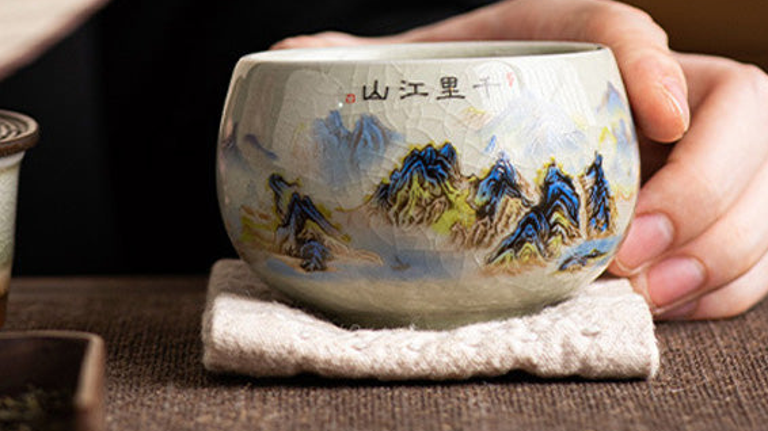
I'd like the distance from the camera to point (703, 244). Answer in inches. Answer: Roughly 22.4in from the viewpoint.
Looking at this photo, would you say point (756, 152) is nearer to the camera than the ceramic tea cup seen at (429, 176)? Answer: No.
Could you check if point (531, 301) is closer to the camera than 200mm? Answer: No.
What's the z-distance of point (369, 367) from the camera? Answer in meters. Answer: Roughly 0.500m.
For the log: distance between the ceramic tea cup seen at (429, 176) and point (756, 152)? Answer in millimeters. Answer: Estimated: 124mm.
